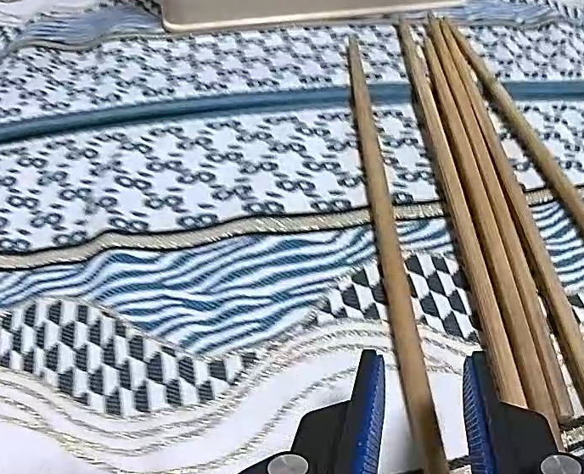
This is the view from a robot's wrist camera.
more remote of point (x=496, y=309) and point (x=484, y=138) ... Point (x=484, y=138)
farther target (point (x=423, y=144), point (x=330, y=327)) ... Point (x=423, y=144)
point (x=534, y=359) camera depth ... 15.0 cm
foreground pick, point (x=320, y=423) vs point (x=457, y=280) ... Point (x=320, y=423)
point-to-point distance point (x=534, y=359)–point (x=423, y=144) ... 10.7 cm
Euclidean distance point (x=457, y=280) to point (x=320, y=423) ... 9.7 cm
